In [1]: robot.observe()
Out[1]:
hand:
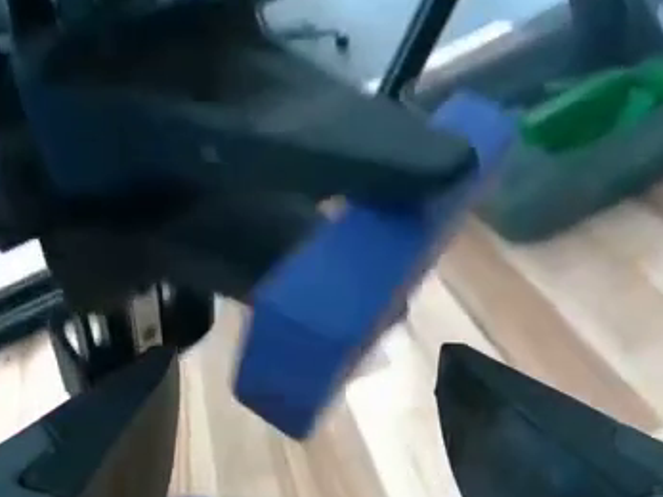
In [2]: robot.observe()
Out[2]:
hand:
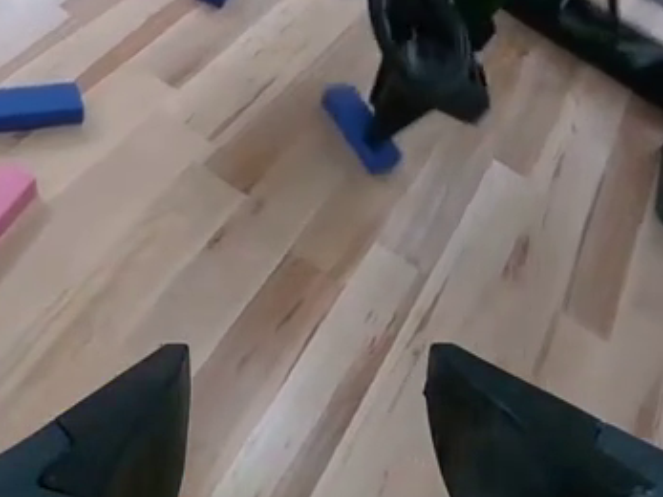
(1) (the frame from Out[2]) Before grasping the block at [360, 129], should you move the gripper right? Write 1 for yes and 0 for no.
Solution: 1
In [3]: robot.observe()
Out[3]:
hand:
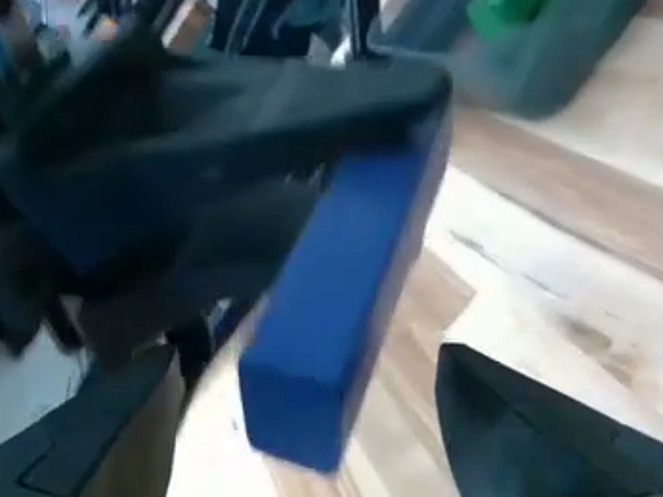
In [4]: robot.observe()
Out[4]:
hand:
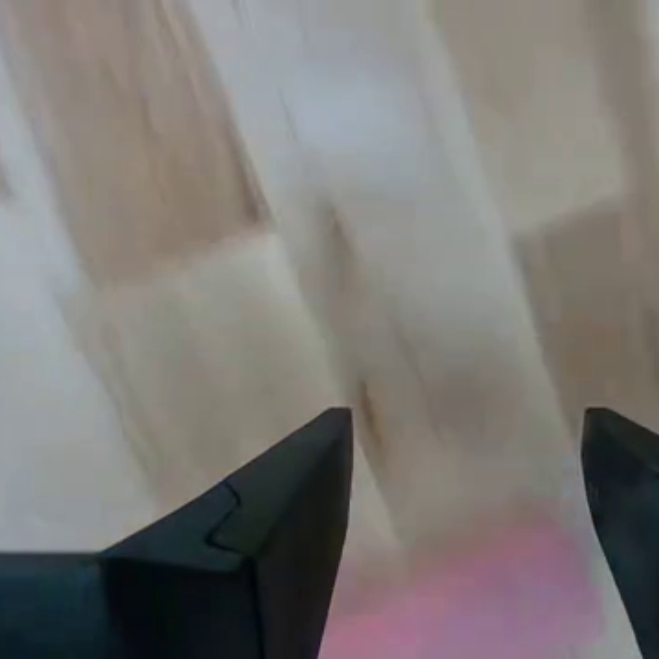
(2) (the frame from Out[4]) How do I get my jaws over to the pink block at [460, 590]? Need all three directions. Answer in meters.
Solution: 0.001 m to the left, 0.041 m down, 0.006 m forward
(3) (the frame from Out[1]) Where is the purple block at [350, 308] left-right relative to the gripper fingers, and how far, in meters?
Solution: 0.002 m to the right
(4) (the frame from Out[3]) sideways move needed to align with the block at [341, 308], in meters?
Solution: 0.002 m to the right
